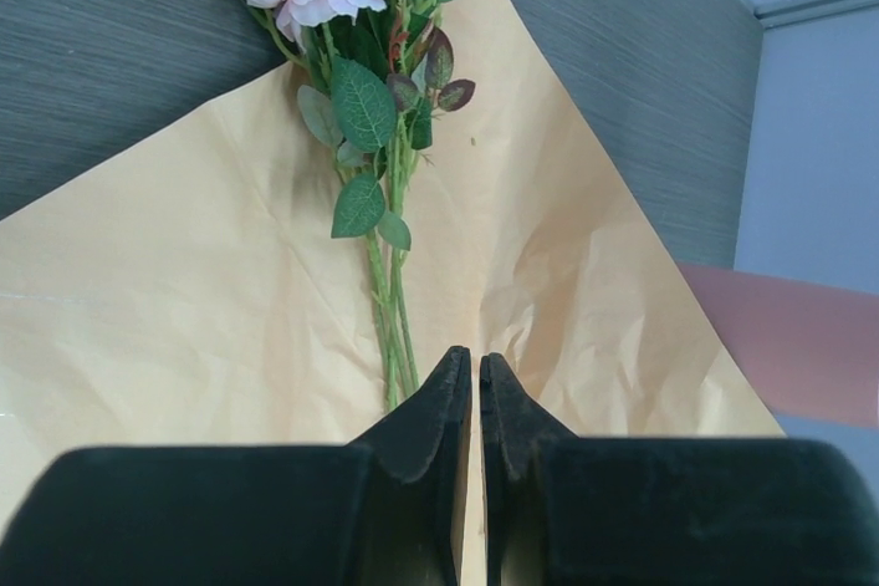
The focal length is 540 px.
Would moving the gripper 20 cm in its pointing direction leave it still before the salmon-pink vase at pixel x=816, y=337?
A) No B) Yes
A)
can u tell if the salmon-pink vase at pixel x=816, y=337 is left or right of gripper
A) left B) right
B)
